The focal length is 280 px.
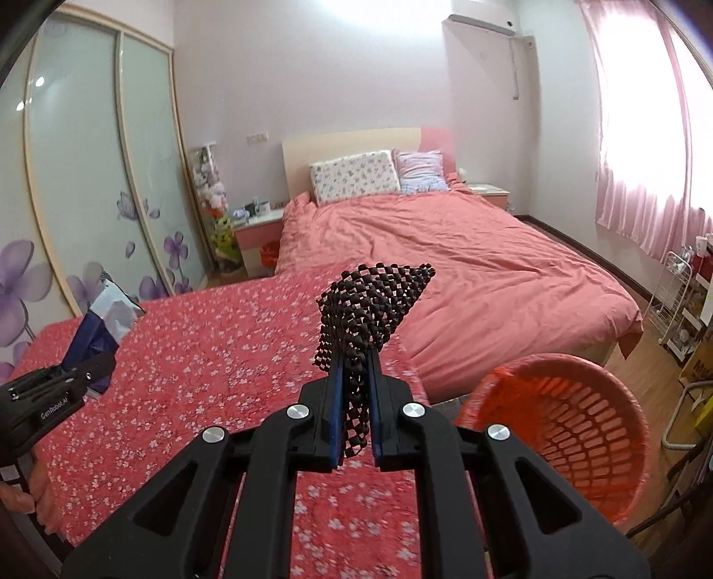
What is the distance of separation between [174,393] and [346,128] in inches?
85.07

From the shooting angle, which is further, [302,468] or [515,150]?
[515,150]

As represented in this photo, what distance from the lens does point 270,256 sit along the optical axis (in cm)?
180.4

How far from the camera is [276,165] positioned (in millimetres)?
1969

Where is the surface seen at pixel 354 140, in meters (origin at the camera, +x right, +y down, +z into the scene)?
(-0.013, -1.163, 1.903)

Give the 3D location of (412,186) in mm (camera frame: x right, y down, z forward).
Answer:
(419, -780, 1928)

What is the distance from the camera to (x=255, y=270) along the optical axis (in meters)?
2.016

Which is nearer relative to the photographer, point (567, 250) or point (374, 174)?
point (567, 250)

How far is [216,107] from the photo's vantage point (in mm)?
1618

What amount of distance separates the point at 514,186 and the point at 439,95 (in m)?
1.205

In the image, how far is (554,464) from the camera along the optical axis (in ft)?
0.974

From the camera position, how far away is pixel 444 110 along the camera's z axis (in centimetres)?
190.8

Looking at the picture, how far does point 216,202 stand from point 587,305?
7.602ft

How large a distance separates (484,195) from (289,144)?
1.606m

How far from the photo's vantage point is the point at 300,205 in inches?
70.52

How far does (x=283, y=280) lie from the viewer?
0.509 m

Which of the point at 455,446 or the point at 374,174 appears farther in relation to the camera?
the point at 374,174
